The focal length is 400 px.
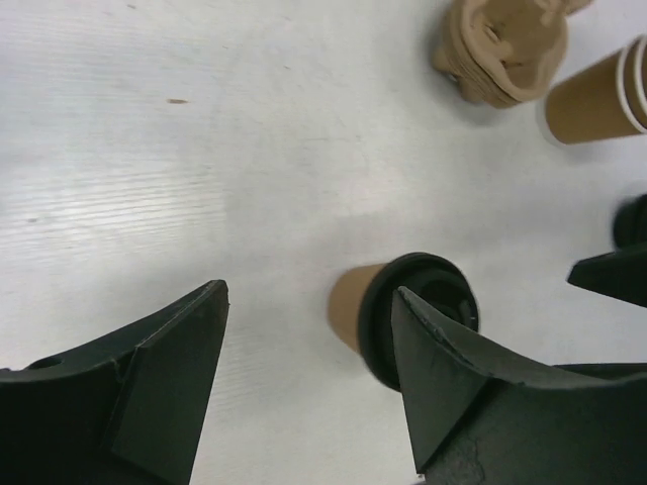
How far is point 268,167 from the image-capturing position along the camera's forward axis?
12.25 inches

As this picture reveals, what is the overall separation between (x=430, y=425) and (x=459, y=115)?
0.352m

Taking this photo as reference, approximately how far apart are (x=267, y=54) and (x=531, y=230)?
31.6 centimetres

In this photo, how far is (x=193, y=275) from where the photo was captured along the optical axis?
0.952ft

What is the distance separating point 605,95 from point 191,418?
16.30 inches

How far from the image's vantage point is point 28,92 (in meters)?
0.252

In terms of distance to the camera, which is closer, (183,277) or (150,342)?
(150,342)

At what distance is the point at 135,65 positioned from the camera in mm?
275

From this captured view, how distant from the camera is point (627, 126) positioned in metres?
0.349

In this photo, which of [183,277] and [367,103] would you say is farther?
[367,103]

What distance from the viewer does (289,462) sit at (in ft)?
1.039

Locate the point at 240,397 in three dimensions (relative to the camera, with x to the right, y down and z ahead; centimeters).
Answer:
(-6.2, 11.5, 30.2)

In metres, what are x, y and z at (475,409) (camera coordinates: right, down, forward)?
(0.026, 0.027, 0.066)

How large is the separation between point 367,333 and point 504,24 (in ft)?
1.040

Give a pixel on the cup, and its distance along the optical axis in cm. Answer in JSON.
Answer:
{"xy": [356, 308], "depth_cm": 26.7}

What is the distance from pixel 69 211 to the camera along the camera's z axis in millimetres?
260

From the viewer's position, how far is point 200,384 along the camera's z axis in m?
0.119

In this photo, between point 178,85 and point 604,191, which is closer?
point 178,85
